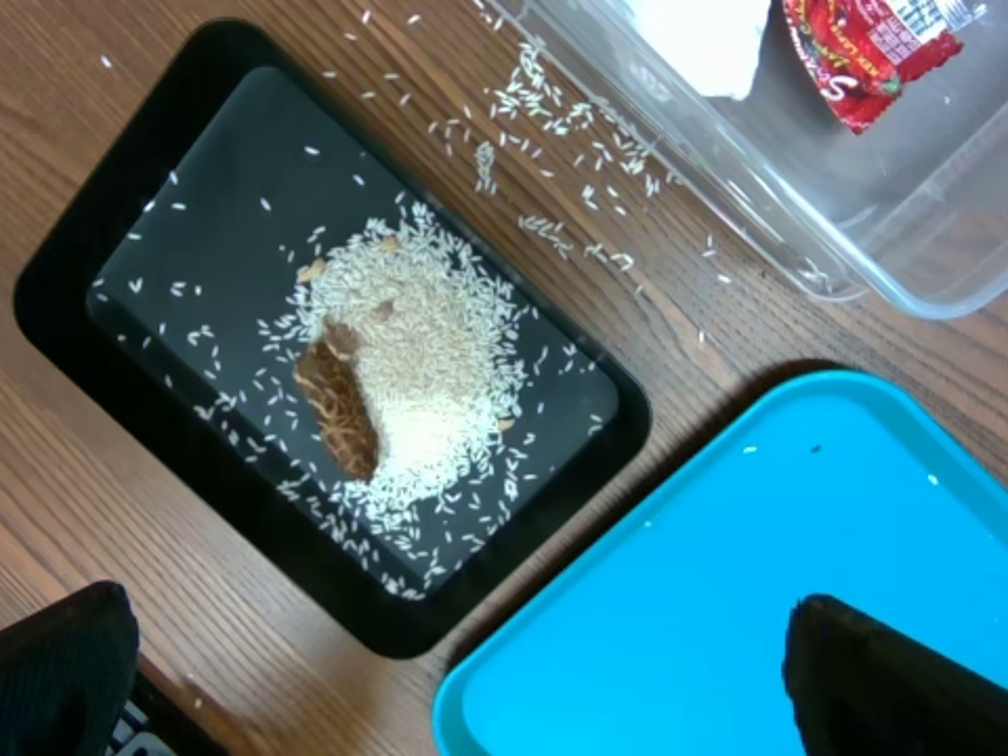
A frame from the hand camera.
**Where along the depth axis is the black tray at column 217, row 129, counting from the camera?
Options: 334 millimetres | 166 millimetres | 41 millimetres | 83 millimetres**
334 millimetres

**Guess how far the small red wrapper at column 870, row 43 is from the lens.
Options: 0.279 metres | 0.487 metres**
0.279 metres

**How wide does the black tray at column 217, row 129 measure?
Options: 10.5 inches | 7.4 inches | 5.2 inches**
7.4 inches

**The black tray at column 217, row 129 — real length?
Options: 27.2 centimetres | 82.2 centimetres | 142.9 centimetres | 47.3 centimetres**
27.2 centimetres

